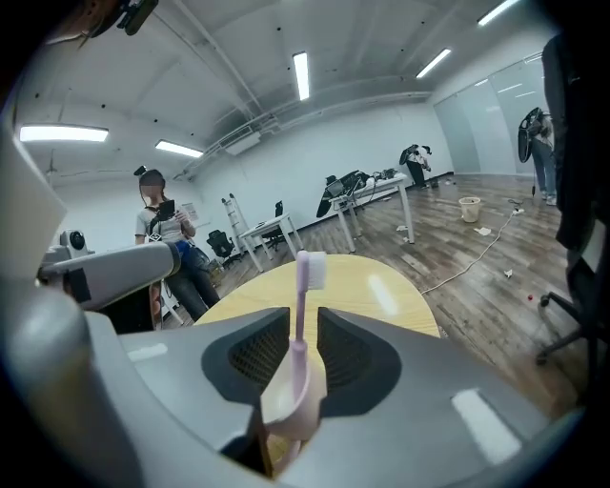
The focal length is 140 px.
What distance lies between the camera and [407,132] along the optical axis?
9.912 feet

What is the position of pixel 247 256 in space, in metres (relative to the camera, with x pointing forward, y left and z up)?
(3.926, 1.678, -0.445)

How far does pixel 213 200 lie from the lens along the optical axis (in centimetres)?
409.6

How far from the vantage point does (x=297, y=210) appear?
4.036m

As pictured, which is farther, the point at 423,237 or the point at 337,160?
the point at 337,160

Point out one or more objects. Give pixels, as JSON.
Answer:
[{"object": "lilac toothbrush", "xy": [299, 324]}, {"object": "pale pink cup", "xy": [288, 391]}]

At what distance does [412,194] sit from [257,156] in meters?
4.224

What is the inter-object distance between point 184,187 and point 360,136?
531.3cm

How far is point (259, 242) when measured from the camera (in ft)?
14.097

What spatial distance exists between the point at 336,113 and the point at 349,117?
349mm

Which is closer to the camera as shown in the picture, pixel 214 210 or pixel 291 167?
pixel 291 167

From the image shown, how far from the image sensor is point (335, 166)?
357.6 cm

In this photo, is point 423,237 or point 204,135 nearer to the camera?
point 423,237

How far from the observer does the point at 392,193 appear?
11.986 feet

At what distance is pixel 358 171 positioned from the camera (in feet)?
4.935

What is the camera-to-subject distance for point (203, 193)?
4.028 meters

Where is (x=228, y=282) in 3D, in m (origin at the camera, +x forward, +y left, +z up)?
(2.665, 1.584, -0.842)

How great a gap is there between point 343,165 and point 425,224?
8.853 feet
